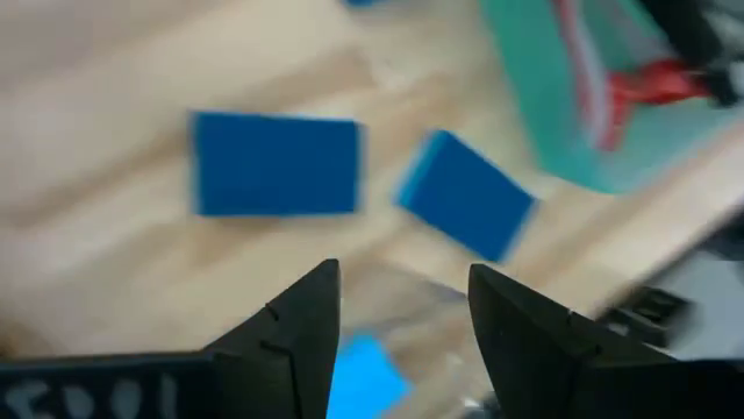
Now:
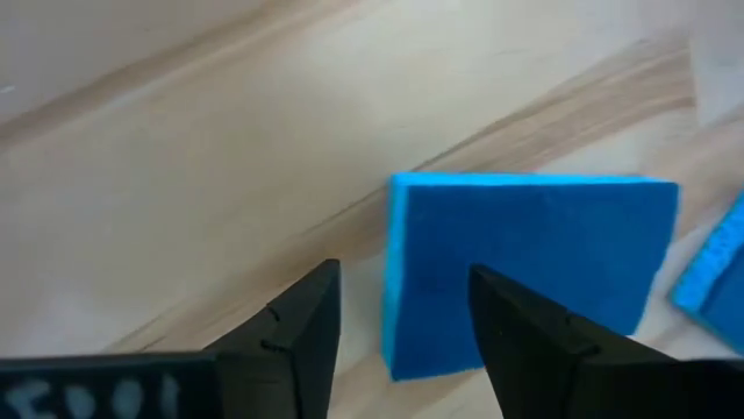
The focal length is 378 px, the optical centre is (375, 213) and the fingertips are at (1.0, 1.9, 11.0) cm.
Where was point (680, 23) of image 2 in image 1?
[350, 42]
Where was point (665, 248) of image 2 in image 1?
[359, 165]
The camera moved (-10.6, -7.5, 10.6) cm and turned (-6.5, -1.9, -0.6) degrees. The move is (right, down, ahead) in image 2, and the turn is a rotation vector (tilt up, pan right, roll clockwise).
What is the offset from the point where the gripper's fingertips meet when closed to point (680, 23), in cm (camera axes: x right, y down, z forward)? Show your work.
Same point in image 1: (350, 42)
Lens distortion: small
With the camera's turn undone = (350, 42) rotated by (6.5, 1.9, 0.6) degrees = (364, -13)
Disparity in x = 364 - 680 = -316 px
Pixels from centre = 364 - 375 = -11 px
Depth = (focal length * move right - pixels from centre * move ahead) / disparity = (378 * (-10.6) - (-11) * 10.6) / (-316) = (-4006.8 - (-116.6)) / (-316) = -3890.2 / (-316) = 12.3 cm
Right of the camera ~ 10.1 cm
Down from the camera ~ -6.3 cm
Offset = (right, down, depth) - fingertips = (10.1, -6.3, 12.3) - (1.0, 1.9, 11.0) = (9.1, -8.2, 1.3) cm
If I closed now, would that point be between the fingertips? no
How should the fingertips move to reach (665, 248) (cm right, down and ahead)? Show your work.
Same point in image 1: (359, 165)
Lens distortion: small
With the camera's turn undone = (359, 165) rotated by (6.5, 1.9, 0.6) degrees = (372, 121)
Disparity in x = 372 - 665 = -293 px
Pixels from centre = 372 - 375 = -3 px
Depth = (focal length * move right - pixels from centre * move ahead) / disparity = (378 * (-10.6) - (-3) * 10.6) / (-293) = (-4006.8 - (-31.8)) / (-293) = -3975 / (-293) = 13.6 cm
Right of the camera ~ 10.6 cm
Down from the camera ~ 1.3 cm
Offset = (right, down, depth) - fingertips = (10.6, 1.3, 13.6) - (1.0, 1.9, 11.0) = (9.6, -0.6, 2.6) cm
If I closed now, would that point be between the fingertips? no
